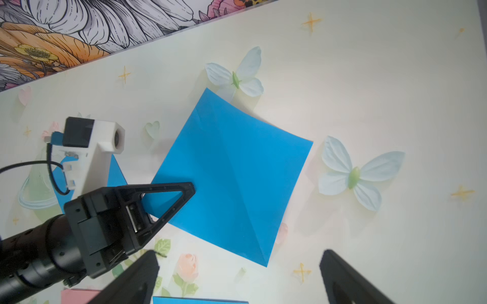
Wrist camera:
In which direction, right or left, would the printed butterfly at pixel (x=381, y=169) travel across the frame if it were brought toward the middle?
left
If you covered the left half of this photo with your hand, would most of the printed butterfly still be visible?
yes
